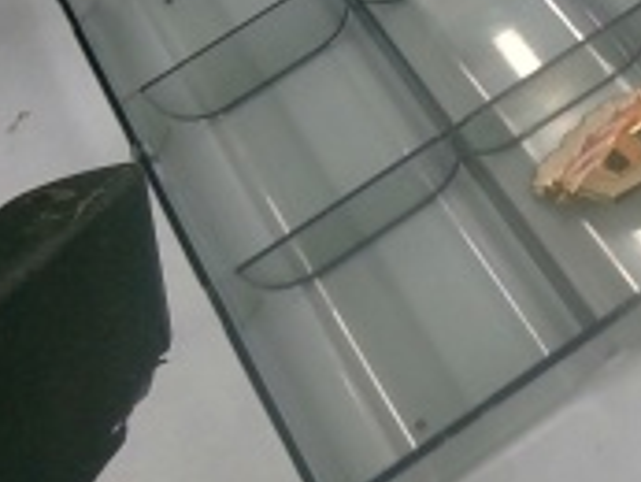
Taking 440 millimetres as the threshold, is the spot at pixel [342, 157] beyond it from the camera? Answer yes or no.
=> No
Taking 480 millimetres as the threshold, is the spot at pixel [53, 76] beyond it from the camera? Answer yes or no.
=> No
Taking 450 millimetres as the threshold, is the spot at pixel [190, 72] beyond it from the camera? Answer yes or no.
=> No
